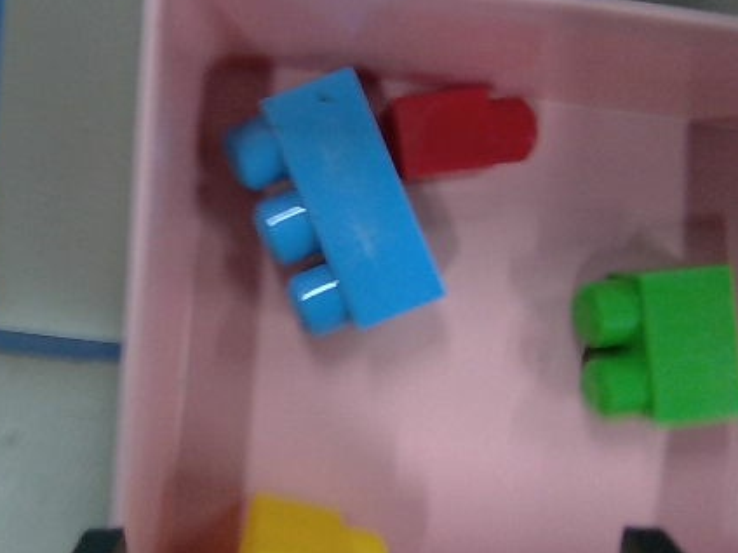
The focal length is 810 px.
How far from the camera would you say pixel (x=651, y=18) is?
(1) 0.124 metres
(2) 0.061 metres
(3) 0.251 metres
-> (3) 0.251 metres
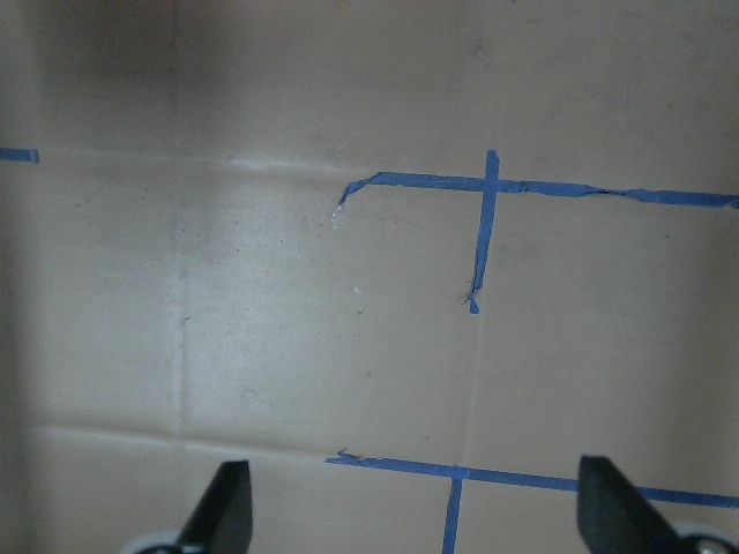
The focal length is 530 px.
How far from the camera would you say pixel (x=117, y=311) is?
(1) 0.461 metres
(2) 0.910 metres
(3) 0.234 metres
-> (1) 0.461 metres
